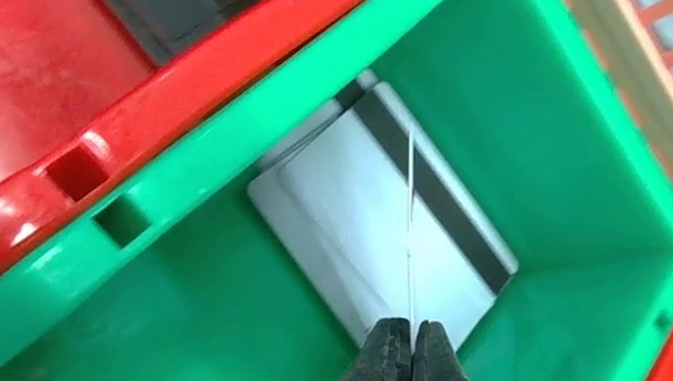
The range from the camera to point (203, 5) is 20.4 cm.
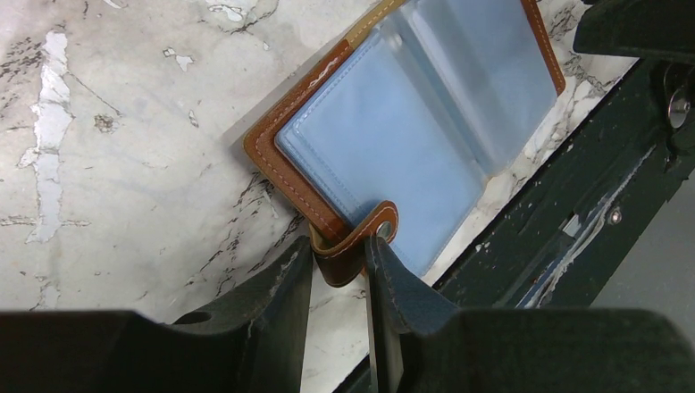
The range from the camera to point (379, 48) is 14.8 cm.
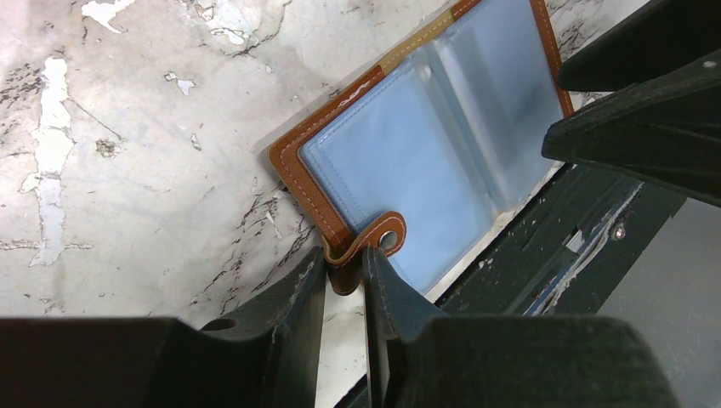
The range from the camera to point (518, 314) is 23.2 cm.
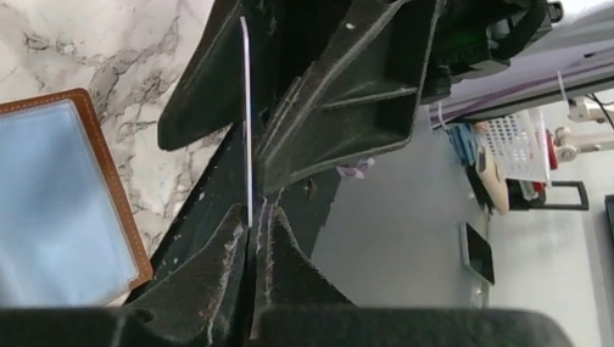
The range from the camera to point (571, 239) is 292.4 cm.
